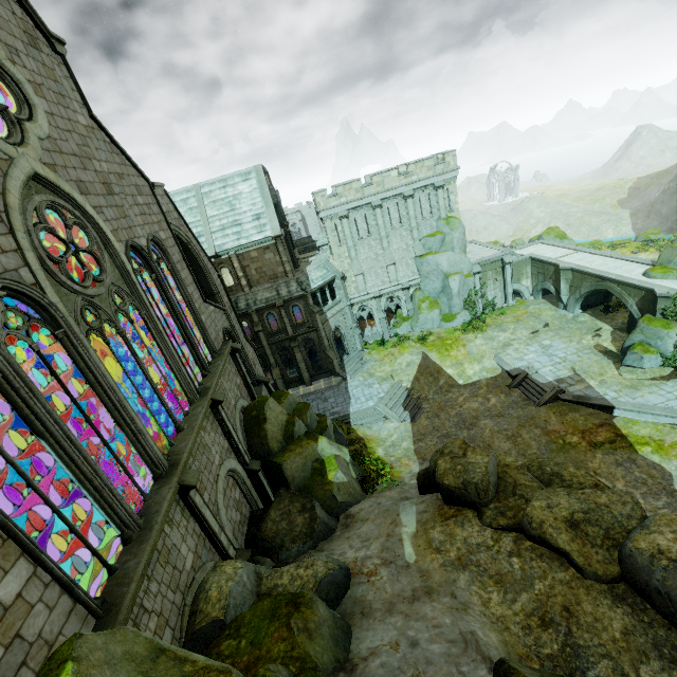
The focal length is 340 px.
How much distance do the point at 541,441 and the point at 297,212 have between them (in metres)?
61.9

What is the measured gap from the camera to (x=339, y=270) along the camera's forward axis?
112 feet

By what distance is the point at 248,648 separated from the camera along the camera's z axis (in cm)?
720

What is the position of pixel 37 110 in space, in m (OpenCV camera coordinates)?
(-9.26, -7.01, 10.41)

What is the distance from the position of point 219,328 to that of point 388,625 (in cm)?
1716

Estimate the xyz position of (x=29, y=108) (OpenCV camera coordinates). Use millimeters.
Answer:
(-9426, -7009, 10312)

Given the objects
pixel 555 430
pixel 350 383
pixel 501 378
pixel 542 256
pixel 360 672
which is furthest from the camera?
pixel 542 256

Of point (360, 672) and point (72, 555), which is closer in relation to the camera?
point (360, 672)

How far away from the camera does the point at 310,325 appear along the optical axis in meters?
32.4

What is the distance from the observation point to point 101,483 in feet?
27.6

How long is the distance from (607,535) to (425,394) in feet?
63.0

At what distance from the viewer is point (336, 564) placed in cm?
1101

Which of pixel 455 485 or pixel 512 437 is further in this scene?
pixel 512 437

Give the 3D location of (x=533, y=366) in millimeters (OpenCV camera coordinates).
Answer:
(16054, 2306, 27844)

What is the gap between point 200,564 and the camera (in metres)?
11.2

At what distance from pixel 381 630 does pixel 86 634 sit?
6.42m

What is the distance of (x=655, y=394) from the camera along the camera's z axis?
2208cm

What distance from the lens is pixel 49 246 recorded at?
16.9 meters

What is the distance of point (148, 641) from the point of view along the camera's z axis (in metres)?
5.91

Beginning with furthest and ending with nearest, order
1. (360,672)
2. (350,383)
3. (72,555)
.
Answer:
(350,383) → (72,555) → (360,672)

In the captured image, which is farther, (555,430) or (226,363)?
(555,430)

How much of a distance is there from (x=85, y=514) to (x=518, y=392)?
3154 centimetres

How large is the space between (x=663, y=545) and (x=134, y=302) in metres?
18.1
